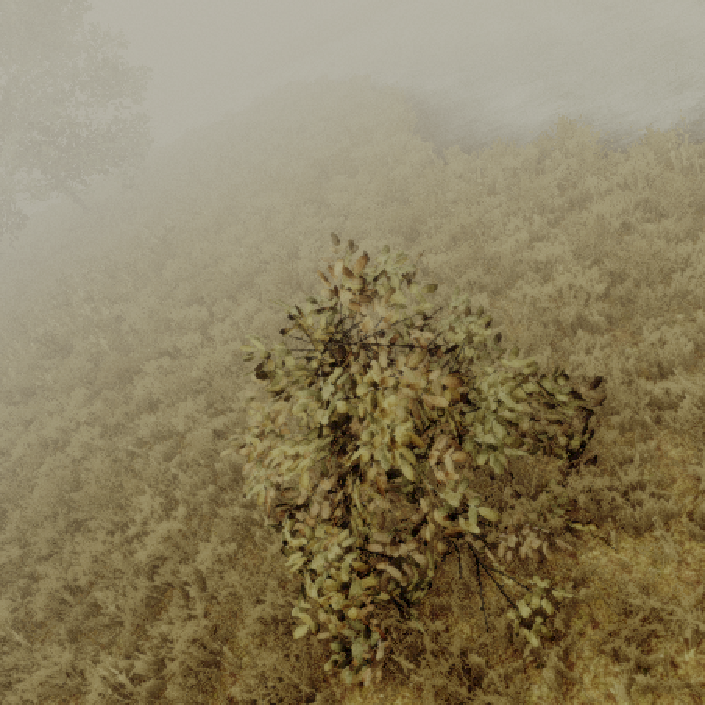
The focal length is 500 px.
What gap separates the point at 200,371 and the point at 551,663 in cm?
629

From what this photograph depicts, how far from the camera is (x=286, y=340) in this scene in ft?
26.0

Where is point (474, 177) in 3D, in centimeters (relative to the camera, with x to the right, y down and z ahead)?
(244, -347, 973)

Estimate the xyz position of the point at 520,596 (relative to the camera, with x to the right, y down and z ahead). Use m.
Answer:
(1.30, 1.88, 3.76)

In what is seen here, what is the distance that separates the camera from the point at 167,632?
489 cm

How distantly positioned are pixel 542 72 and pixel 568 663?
15063 millimetres

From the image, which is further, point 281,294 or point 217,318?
point 217,318

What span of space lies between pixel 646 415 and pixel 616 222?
10.1 ft

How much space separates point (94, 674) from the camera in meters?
4.66

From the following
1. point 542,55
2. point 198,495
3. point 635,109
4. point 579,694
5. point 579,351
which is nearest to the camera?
point 579,694

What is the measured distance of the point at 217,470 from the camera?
6.40 meters

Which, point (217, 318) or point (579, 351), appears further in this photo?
point (217, 318)

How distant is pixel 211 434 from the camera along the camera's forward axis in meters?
6.78

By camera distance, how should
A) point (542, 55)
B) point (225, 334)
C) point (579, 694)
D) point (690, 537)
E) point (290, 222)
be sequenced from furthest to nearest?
point (542, 55), point (290, 222), point (225, 334), point (690, 537), point (579, 694)

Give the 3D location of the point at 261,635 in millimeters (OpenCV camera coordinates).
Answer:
(-826, 2603, 4645)

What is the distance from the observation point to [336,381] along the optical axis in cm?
324

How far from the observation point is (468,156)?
10560 millimetres

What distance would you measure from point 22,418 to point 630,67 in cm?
1545

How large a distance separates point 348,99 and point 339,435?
18932 millimetres

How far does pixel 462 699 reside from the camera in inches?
131

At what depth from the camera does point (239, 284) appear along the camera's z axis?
11.1 meters

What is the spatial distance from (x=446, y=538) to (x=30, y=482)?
6848mm

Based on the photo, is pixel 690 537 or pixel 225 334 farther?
pixel 225 334
